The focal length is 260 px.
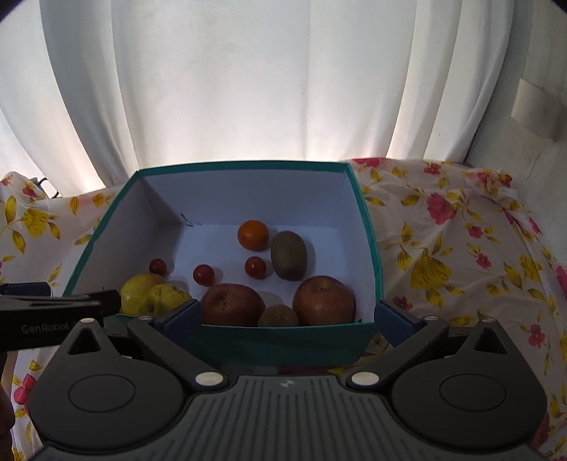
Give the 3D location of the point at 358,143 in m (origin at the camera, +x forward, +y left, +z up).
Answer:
(0.482, -0.138, 0.187)

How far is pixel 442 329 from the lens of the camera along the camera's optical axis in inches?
2.92

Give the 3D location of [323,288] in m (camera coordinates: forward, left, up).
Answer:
(0.261, -0.035, -0.050)

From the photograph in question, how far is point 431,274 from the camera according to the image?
0.325 meters

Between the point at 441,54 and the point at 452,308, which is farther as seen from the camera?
the point at 441,54

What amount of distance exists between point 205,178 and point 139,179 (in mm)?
99

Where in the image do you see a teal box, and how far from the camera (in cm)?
[244,164], 31.7 cm

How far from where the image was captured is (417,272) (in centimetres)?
32.5

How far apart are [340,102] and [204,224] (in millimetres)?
307

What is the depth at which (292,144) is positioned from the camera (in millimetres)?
475

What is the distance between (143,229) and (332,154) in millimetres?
371

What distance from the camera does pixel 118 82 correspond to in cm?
30.0

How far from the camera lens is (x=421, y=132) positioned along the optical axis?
1.522 feet

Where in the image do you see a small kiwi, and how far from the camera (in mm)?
(277, 316), 219 mm

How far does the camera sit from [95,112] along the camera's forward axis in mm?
323

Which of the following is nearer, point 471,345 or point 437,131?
point 471,345

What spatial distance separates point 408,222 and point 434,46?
0.318 m

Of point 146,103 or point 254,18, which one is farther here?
point 146,103

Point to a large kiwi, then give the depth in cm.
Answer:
[289,254], 31.3 cm

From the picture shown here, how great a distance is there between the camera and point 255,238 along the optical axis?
33.8 cm
